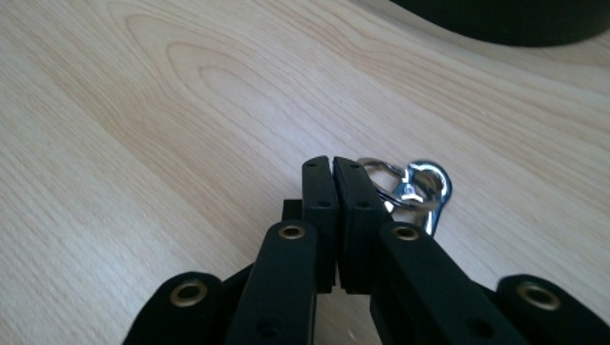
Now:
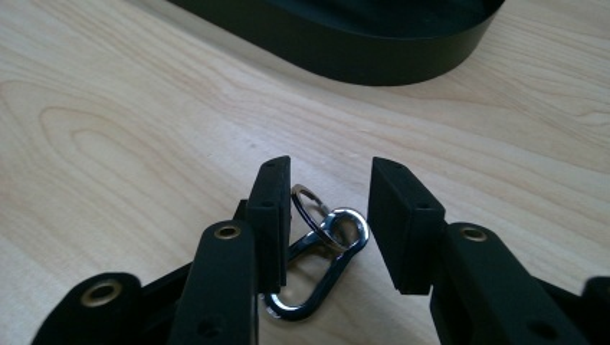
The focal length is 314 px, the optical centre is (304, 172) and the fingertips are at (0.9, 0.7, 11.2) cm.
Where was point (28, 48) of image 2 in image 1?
out of view
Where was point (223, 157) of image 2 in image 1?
[356, 105]
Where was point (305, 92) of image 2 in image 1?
[438, 47]
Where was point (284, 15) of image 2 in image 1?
out of view
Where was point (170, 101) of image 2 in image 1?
[296, 45]
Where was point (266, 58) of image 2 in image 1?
[394, 9]
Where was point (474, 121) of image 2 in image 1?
out of view
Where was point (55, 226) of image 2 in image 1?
[191, 159]
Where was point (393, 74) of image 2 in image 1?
[537, 34]
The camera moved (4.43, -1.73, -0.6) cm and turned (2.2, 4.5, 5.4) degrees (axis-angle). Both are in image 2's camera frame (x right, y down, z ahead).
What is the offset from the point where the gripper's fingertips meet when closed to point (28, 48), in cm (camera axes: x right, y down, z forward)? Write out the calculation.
In image 1: out of view, so can't triangulate
Estimated depth ≈ 16.1 cm
Right of the camera ≈ -14.3 cm
Down from the camera ≈ -6.4 cm
From the fingertips = (right, down, depth) - fingertips = (-14.3, -6.4, 16.1) - (0.9, 0.7, 11.2) = (-15.2, -7.1, 4.9) cm
Between the fingers? no
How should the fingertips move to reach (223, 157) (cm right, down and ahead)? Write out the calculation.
In image 1: (356, 105)
Lens distortion: small
With the camera's turn undone = (356, 105) rotated by (-2.2, -4.5, -5.4) degrees = (325, 115)
Parallax in x = 325 - 223 = 102 px
Pixels from centre = 325 - 304 = 21 px
Depth = (focal length * move right - pixels from centre * move ahead) / parallax = (314 * 4.43 - 21 * (-0.6)) / 102 = (1391.02 - (-12.6)) / 102 = 1403.62 / 102 = 13.8 cm
Right of the camera = (x - centre x) * depth / focal length = (223 - 304) * 13.8 / 314 = -3.6 cm
Down from the camera = (y - centre y) * depth / focal length = (157 - 172) * 13.8 / 314 = -0.7 cm
From the fingertips = (right, down, depth) - fingertips = (-3.6, -0.7, 13.8) - (0.9, 0.7, 11.2) = (-4.5, -1.4, 2.6) cm
Between the fingers? no
